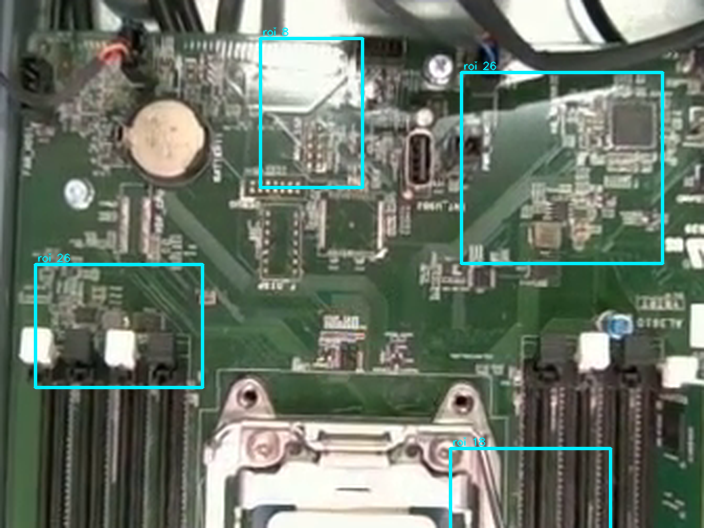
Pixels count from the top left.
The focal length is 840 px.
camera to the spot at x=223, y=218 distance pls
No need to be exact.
around 22cm
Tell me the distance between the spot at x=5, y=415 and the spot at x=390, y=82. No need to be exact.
around 13cm
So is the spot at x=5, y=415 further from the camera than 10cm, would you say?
yes
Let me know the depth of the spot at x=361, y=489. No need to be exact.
around 21cm
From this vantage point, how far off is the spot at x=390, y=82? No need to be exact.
around 22cm
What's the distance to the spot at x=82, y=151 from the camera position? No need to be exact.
around 22cm
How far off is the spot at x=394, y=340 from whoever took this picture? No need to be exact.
around 22cm
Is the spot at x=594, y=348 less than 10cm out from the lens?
no
